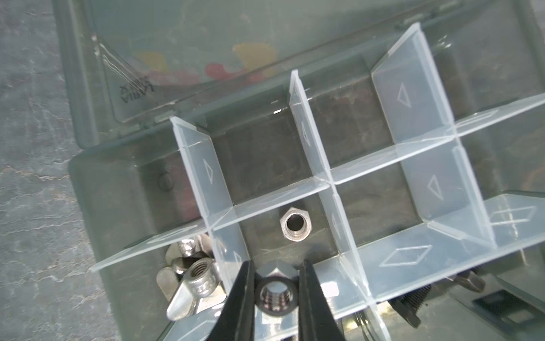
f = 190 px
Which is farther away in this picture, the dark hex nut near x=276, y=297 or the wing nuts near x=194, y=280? wing nuts
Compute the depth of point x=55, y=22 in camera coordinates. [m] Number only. 0.170
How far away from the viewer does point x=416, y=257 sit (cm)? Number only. 12.0
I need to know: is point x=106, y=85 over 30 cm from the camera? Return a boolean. False
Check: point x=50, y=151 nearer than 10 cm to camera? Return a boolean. False
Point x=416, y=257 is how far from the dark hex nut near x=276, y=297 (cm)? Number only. 9.8
